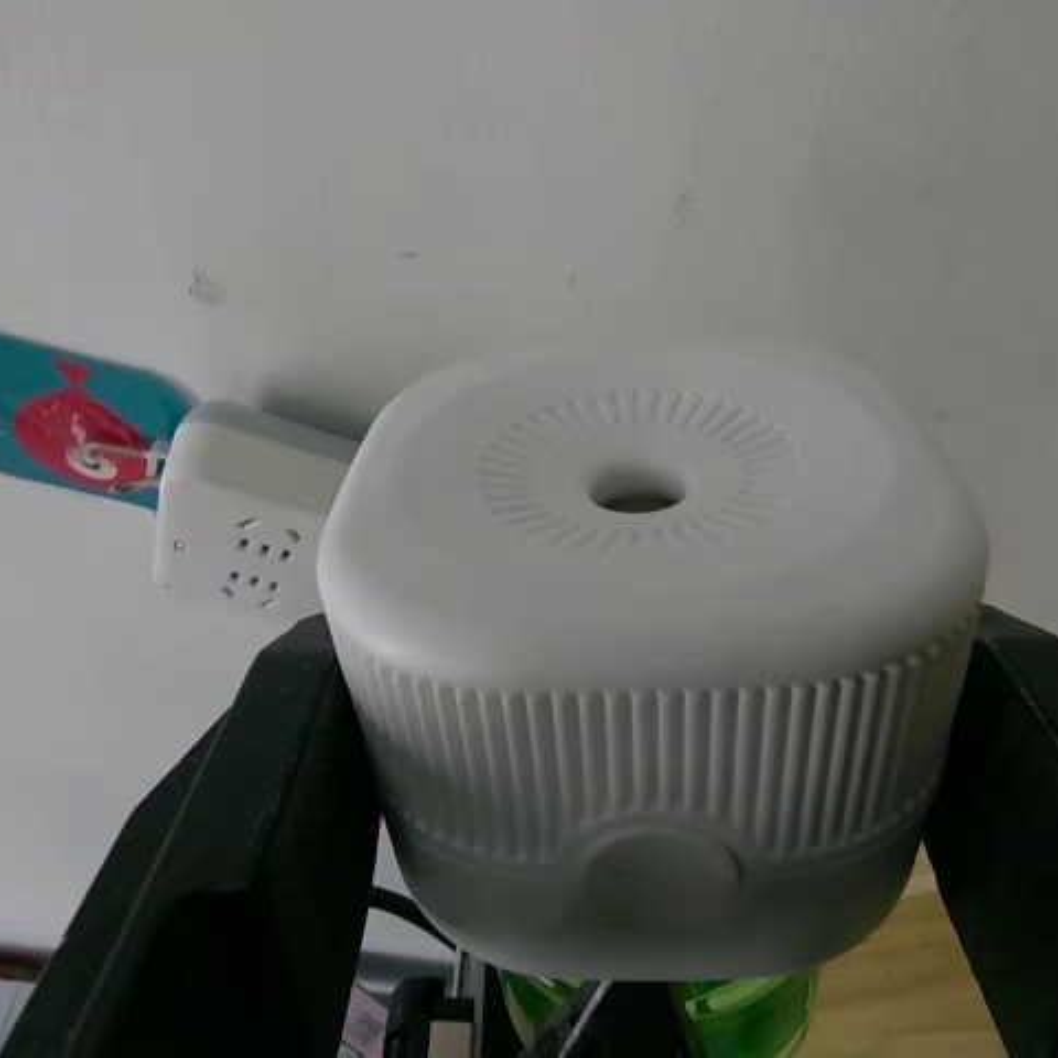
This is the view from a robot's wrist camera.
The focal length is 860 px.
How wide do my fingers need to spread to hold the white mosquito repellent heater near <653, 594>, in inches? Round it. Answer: Roughly 2 in.
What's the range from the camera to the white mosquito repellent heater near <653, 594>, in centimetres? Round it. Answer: It's about 6 cm away.
